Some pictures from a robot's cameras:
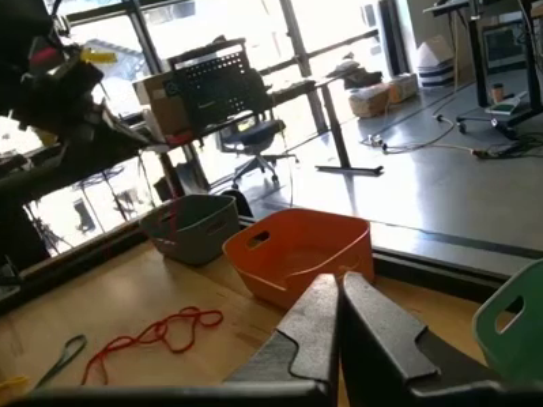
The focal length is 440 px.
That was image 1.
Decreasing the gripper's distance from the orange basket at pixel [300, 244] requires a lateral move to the left.
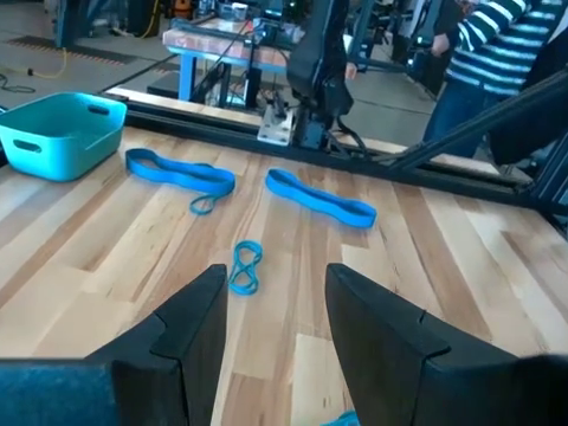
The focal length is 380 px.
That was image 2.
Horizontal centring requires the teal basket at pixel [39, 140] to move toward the right.
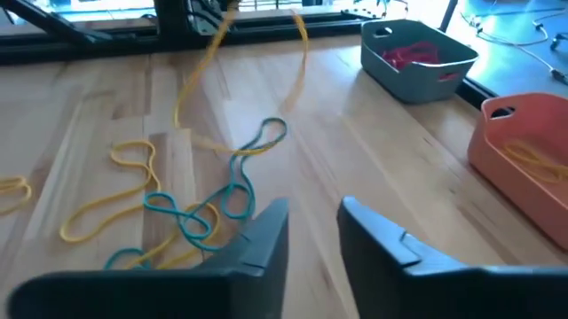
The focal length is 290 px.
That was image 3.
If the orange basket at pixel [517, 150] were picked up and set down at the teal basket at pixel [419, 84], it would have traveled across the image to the left.
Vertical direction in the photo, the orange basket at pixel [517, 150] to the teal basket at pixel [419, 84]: up.
